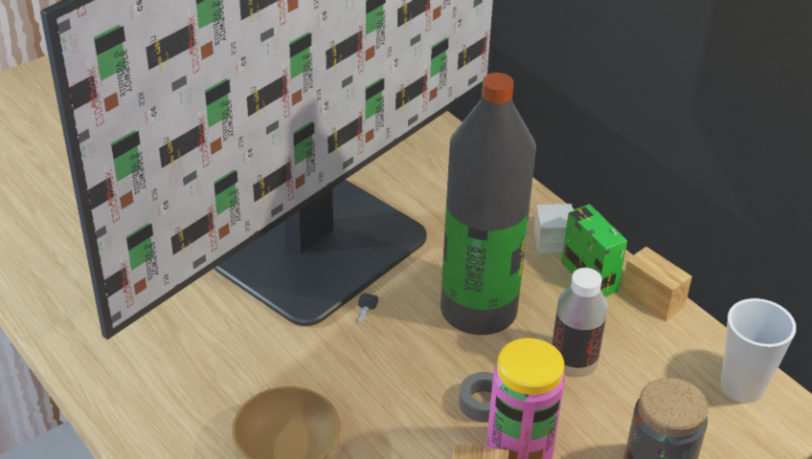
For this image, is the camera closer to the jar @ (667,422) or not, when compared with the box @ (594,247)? yes
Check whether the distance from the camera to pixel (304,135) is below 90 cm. no
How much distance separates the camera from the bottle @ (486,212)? ~131 cm
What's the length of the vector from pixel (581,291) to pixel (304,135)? ~34 cm
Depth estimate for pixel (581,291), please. ~132 cm
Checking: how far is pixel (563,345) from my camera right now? ~137 cm
